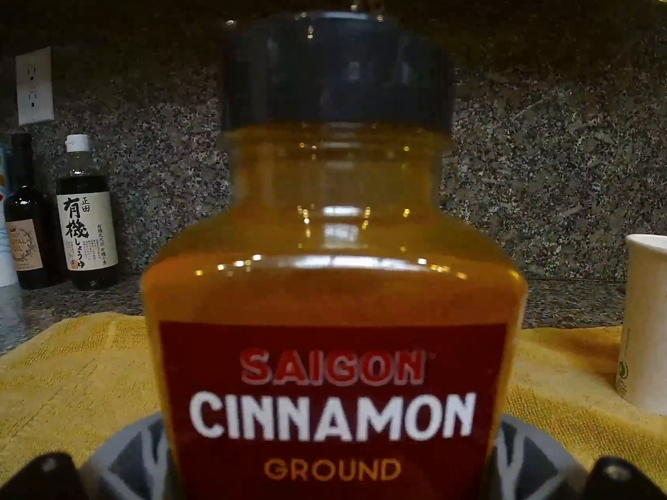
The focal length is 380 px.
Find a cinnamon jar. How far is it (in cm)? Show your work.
Location: (330, 325)
Endpoints: (154, 363), (526, 296)
Size in pixels = sqrt((526 - 154)^2 + (363 - 296)^2) = 378 px
Real size ≈ 7.3 cm
Distance from the camera = focal length * real size / size in pixels = 380 * 7.3 / 378 = 7.3 cm
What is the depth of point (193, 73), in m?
0.48
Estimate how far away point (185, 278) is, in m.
0.07
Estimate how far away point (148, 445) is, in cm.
8.5
